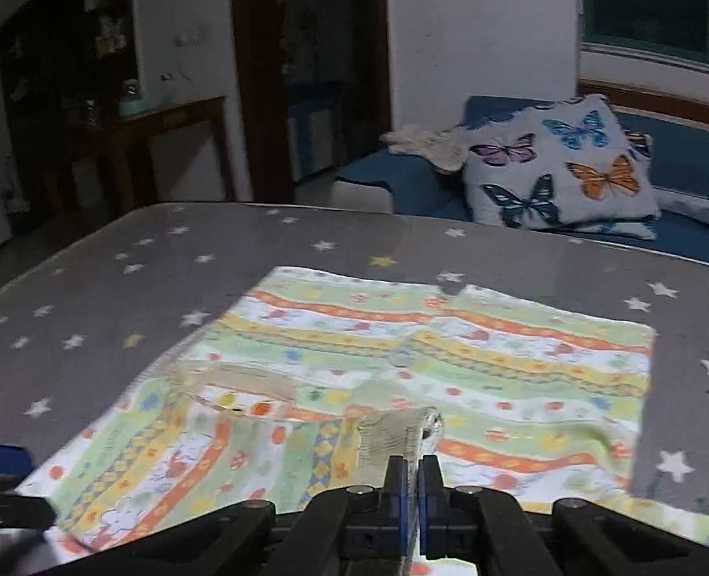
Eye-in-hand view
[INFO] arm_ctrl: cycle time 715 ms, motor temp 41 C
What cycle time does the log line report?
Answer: 715 ms
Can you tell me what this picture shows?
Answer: A black gripper holds a bit of a colourful striped and patterned garment spread on a grey, star-patterned surface, with a blue sofa and a butterfly cushion in the background.
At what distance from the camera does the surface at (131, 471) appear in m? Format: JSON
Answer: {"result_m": 0.24}
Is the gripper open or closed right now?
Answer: Closed, or nearly so, on the fabric
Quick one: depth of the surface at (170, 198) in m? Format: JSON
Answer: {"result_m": 2.90}
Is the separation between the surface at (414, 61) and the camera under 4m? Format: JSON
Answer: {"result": true}
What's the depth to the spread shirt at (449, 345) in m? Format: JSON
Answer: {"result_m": 0.33}
